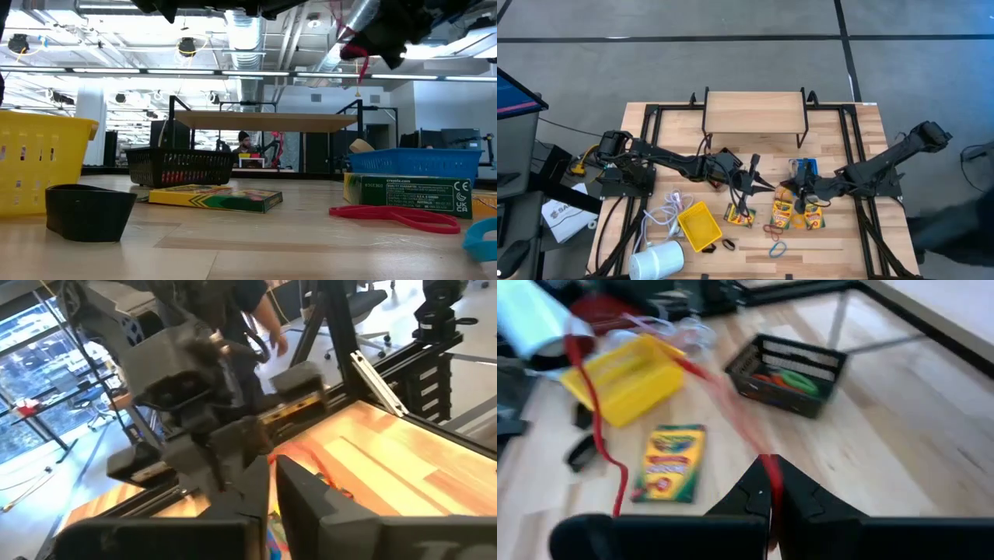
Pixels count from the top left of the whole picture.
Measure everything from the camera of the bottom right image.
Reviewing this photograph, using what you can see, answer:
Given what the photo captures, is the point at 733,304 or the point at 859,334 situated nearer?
the point at 859,334

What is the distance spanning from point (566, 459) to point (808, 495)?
353 millimetres

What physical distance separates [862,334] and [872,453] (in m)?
0.297

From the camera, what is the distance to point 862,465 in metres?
0.307

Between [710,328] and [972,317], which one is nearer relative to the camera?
[972,317]

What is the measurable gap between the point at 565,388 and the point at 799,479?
50.8 cm

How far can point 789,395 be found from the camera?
33.6cm

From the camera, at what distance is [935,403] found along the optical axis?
0.367 meters

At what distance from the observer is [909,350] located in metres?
0.456

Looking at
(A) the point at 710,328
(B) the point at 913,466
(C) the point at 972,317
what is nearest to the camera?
(C) the point at 972,317

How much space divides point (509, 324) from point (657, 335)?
8.44 inches

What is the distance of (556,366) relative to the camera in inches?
17.41

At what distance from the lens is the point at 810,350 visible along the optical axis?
0.391 metres

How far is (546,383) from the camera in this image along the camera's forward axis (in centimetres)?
46.2

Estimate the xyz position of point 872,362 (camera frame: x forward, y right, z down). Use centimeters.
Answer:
(44.0, 22.4, -10.4)

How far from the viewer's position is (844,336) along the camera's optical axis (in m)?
0.502

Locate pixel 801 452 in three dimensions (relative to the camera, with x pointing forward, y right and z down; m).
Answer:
(0.325, 0.073, 0.039)

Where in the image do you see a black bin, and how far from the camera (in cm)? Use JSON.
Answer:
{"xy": [786, 373], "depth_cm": 38.4}

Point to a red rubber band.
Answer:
(595, 414)
